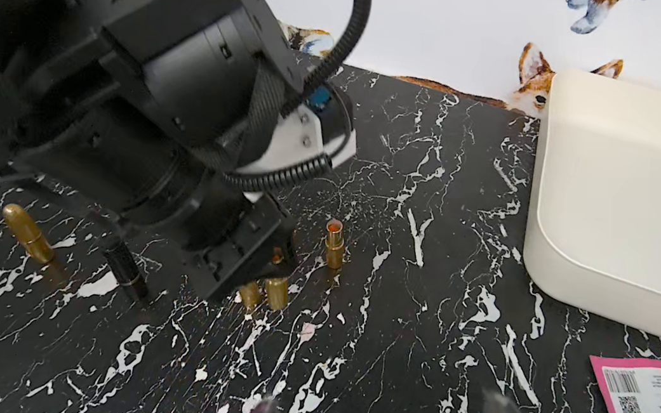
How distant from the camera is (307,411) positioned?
1.271 ft

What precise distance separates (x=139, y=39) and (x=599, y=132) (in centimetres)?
65.3

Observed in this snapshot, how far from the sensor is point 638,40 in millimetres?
532

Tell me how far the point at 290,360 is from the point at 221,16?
31.7cm

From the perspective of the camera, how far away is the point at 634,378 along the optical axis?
38.3 centimetres

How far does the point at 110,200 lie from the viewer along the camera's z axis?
21.7 centimetres

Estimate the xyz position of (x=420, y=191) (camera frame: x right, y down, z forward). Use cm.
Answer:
(11.9, -1.9, 54.3)

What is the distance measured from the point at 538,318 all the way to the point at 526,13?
0.406 meters

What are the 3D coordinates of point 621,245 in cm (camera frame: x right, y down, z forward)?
(35.4, 4.4, 47.7)

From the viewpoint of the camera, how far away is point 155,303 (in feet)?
1.505

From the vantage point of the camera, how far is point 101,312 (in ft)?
1.497

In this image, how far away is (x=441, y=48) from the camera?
665 mm

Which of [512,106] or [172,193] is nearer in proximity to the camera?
[172,193]

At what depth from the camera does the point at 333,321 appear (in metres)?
0.438

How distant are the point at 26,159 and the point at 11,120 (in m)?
0.021

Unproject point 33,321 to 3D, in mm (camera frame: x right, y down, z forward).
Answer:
(-275, 99, 453)

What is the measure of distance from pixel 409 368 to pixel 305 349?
100 millimetres

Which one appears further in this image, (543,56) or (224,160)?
(543,56)

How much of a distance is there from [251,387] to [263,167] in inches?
9.75

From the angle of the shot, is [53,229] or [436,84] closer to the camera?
[53,229]

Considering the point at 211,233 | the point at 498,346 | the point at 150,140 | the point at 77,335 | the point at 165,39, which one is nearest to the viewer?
the point at 165,39

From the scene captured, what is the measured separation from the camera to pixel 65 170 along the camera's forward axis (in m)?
0.198

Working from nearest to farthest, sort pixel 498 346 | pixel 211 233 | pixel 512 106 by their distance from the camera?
pixel 211 233 < pixel 498 346 < pixel 512 106
